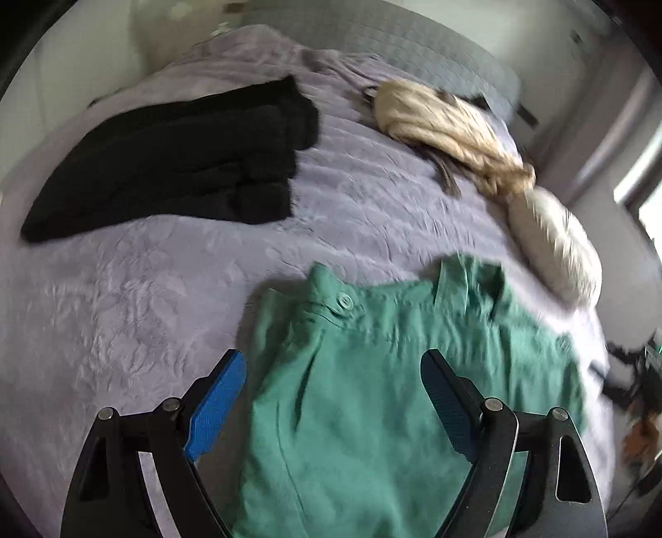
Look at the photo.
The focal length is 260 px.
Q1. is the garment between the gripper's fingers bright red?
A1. no, it's green

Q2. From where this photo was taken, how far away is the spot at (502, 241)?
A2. about 44.7 centimeters

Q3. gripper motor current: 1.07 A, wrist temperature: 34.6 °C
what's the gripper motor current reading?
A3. the gripper motor current reads 1.07 A.

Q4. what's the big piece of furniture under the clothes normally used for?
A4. sleeping on

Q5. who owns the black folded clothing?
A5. can't tell from the photo

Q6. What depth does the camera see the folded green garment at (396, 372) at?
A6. about 22.1 centimeters

